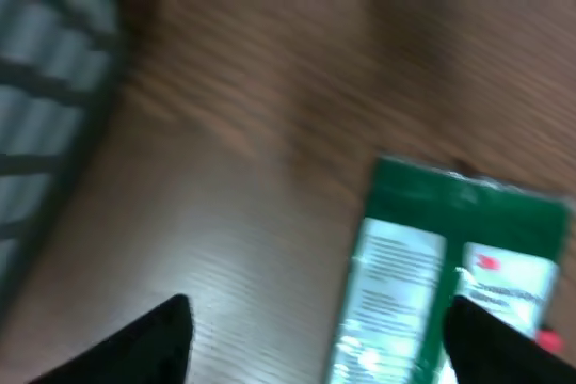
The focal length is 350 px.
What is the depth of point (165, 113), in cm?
22.2
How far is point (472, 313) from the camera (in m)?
0.081
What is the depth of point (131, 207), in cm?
22.2
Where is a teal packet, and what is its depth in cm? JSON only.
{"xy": [464, 234], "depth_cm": 22.6}
